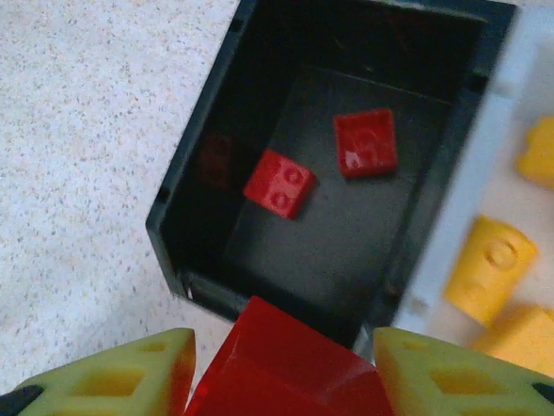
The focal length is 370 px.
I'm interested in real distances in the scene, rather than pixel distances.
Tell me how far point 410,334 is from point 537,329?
119 millimetres

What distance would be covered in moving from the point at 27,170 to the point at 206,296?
8.64 inches

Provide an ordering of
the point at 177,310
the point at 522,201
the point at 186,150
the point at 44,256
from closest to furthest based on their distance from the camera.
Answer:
the point at 186,150 < the point at 522,201 < the point at 177,310 < the point at 44,256

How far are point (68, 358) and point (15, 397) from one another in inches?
10.06

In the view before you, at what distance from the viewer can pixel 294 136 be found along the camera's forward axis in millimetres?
241

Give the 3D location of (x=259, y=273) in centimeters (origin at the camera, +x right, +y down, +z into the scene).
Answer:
(-1.1, 4.2, 23.6)

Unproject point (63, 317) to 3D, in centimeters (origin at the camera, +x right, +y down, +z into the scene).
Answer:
(-16.4, 8.4, 28.0)

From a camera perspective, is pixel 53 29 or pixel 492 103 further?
pixel 53 29

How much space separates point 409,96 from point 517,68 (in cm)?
8.6

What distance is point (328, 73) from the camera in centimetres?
24.0

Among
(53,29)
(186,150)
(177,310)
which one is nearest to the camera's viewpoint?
(186,150)

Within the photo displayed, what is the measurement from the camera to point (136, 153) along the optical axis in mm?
281

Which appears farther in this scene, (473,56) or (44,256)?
(44,256)

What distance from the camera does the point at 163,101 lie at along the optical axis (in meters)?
0.281

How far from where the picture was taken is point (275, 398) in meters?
0.073

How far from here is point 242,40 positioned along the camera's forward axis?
17.8cm

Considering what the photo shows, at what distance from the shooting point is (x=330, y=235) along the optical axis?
226 mm

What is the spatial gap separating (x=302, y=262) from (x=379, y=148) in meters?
0.082

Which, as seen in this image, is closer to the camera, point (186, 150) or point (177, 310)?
point (186, 150)

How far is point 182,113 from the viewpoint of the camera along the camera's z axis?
27.5 cm

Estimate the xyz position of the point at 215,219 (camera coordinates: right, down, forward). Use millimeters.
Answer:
(-36, 7, 220)

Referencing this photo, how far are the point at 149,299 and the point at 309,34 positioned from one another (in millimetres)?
203

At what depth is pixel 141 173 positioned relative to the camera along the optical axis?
27.8 centimetres
